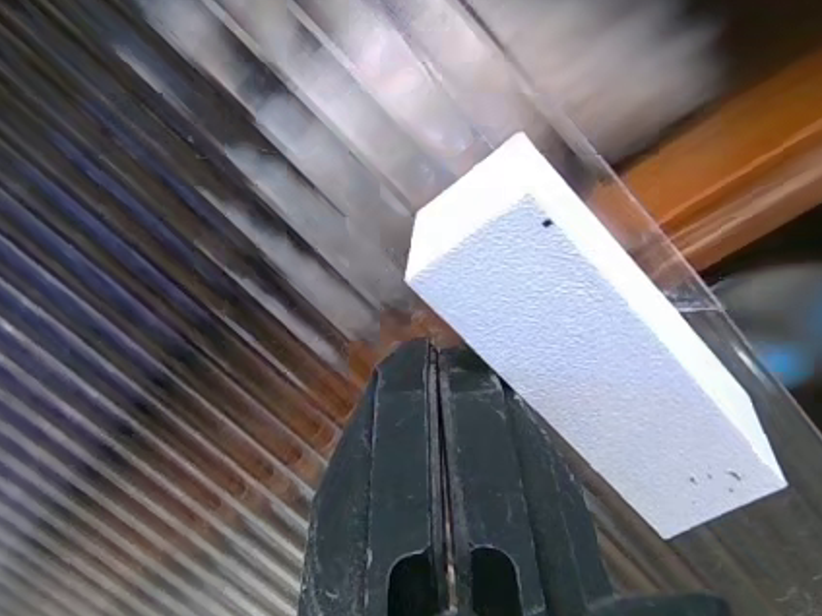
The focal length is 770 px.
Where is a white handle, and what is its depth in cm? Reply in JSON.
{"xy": [596, 336], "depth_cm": 9.8}
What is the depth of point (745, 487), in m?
0.110
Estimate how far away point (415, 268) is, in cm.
10.1
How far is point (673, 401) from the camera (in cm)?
10.4
